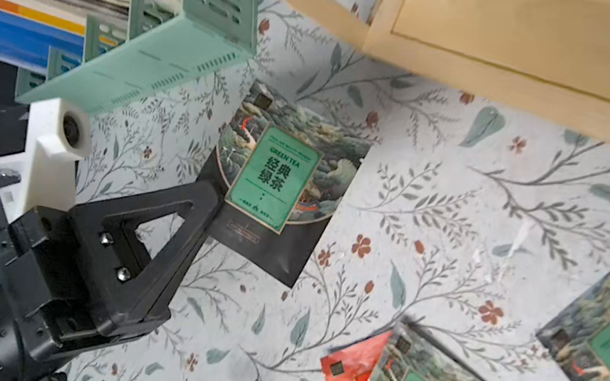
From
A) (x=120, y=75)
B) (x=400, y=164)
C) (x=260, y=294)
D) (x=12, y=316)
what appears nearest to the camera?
(x=12, y=316)

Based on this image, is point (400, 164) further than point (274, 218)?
Yes

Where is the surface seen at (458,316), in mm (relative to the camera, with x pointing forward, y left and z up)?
(330, -102, -78)

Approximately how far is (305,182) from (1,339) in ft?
0.58

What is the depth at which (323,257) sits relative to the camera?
1.336 feet

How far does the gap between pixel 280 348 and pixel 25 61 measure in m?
0.42

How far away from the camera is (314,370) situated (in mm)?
396

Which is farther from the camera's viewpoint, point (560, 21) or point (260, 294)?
point (260, 294)

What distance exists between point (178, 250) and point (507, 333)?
0.20m

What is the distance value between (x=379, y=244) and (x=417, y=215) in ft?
0.12

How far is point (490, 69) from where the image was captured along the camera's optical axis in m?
0.32

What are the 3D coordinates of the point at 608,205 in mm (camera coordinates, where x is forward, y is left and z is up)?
(282, -177, -8)

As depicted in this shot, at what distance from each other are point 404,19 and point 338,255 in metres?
0.18

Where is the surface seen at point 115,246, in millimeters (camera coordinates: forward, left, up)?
(278, 103, -28)

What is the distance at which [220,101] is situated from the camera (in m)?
0.52

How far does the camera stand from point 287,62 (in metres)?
0.47

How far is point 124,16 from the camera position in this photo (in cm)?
51.7

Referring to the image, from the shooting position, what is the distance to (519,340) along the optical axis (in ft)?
1.00

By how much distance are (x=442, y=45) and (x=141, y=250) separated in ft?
0.77

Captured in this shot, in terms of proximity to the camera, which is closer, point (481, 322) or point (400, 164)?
point (481, 322)

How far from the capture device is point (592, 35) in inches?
11.01

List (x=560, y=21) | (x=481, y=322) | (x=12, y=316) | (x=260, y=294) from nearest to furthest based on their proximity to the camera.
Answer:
(x=12, y=316), (x=560, y=21), (x=481, y=322), (x=260, y=294)

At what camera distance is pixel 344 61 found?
0.42 m
